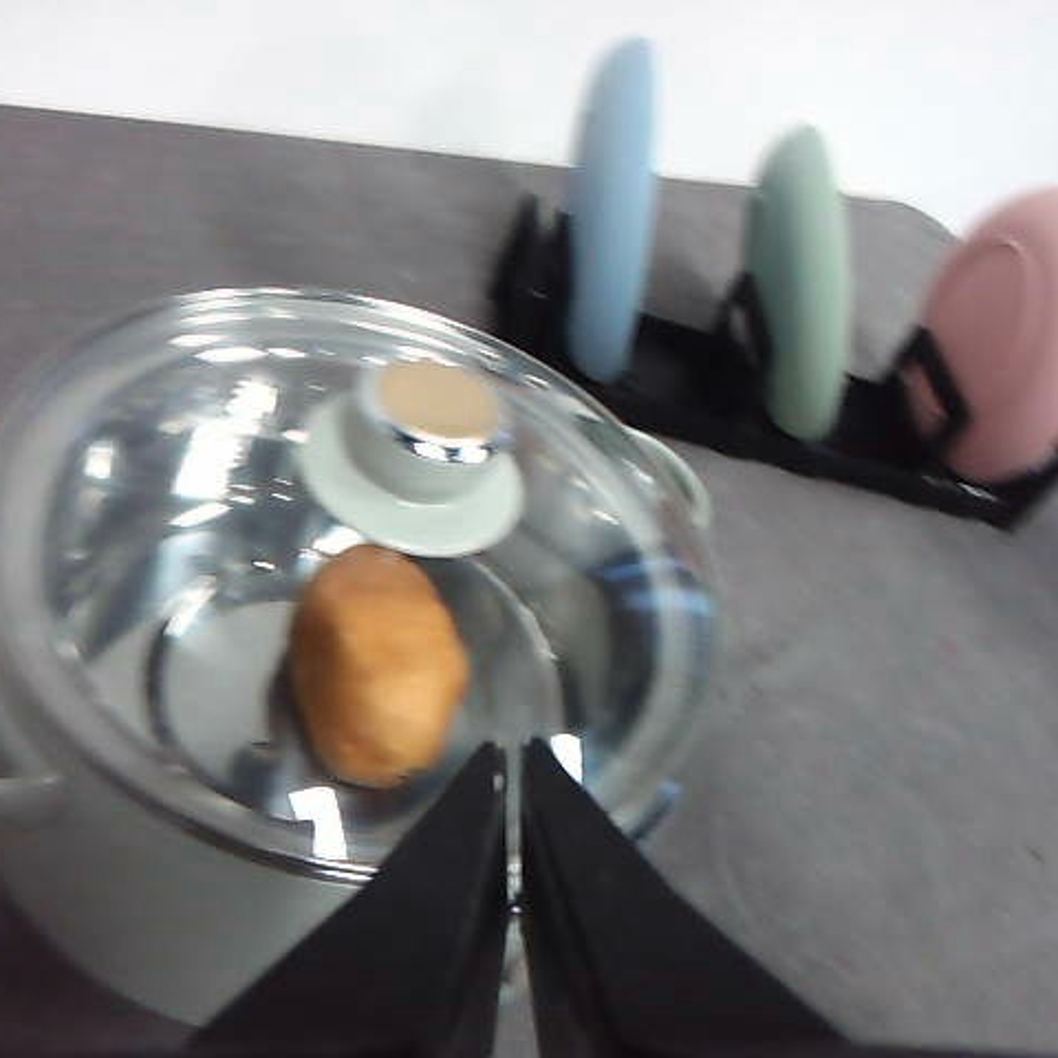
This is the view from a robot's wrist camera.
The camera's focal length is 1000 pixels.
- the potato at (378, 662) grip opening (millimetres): 62
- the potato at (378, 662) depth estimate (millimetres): 340
